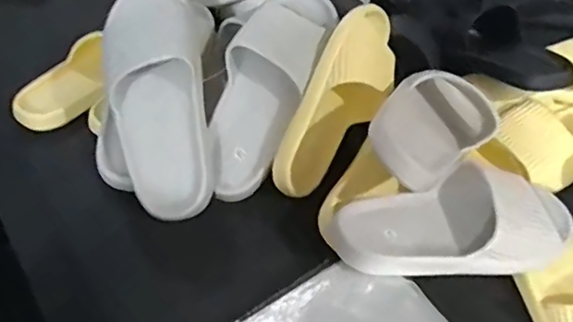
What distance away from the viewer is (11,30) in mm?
979

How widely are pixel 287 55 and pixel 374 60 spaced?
100mm

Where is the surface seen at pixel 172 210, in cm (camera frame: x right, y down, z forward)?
(-12.4, 5.4, 62.0)

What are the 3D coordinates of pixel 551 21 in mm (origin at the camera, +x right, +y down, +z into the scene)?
(448, -237, 986)

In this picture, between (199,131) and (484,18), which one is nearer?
(199,131)

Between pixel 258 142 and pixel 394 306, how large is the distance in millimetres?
235

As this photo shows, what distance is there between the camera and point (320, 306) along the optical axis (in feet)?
1.737

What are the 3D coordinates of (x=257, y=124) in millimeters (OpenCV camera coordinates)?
(-34, -43, 657)

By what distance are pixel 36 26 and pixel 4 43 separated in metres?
0.064

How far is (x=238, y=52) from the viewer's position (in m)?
0.649

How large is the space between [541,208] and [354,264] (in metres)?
0.213

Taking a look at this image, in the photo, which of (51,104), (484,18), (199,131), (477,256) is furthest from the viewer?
(484,18)

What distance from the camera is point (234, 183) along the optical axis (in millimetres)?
650

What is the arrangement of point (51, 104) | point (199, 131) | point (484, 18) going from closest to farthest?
1. point (199, 131)
2. point (51, 104)
3. point (484, 18)

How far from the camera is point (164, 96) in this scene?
2.020 ft

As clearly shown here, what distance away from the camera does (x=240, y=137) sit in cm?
65.7

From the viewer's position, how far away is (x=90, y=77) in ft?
2.366

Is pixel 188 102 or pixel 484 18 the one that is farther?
pixel 484 18

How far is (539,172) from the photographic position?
68.5 centimetres

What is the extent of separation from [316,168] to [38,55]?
0.642 metres

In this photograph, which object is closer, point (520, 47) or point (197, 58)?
point (197, 58)

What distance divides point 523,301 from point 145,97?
17.31 inches

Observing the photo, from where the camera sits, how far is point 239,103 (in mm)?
658
